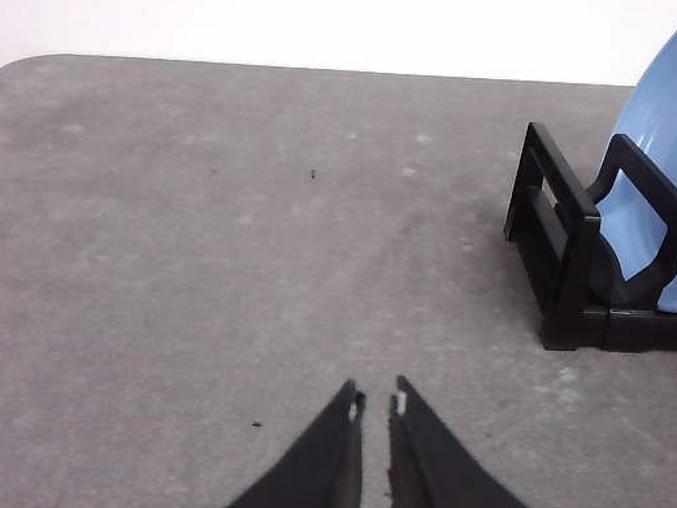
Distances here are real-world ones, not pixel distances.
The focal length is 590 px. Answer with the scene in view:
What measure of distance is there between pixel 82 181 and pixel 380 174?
220 mm

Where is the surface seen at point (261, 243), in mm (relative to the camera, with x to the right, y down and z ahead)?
(-49, -7, 381)

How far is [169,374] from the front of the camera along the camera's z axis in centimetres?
28.3

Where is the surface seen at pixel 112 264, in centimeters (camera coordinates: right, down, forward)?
(-13.2, 0.6, 35.7)

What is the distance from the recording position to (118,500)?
22.8cm

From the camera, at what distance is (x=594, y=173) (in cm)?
48.5

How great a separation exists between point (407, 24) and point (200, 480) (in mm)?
572

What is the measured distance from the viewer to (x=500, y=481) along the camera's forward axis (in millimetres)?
236

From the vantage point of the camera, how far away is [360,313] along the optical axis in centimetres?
32.4

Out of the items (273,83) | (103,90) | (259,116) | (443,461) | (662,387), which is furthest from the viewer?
(273,83)

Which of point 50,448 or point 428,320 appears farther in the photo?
point 428,320

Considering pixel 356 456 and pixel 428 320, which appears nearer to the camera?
pixel 356 456

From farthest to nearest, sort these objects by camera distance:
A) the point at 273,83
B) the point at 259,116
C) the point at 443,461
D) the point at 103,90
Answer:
the point at 273,83 → the point at 103,90 → the point at 259,116 → the point at 443,461

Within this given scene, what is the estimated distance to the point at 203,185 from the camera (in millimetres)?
446

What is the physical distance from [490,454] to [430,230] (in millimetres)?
183

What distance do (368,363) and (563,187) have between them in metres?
0.13

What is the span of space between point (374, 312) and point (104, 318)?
0.14 m

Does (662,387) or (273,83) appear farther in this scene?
(273,83)

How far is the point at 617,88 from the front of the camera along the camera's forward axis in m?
0.68

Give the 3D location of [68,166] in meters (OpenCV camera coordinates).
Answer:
(-0.203, -0.066, 0.463)

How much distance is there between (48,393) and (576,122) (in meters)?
0.52

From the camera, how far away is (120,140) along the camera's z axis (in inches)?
19.95

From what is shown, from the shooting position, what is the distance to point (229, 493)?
231 mm
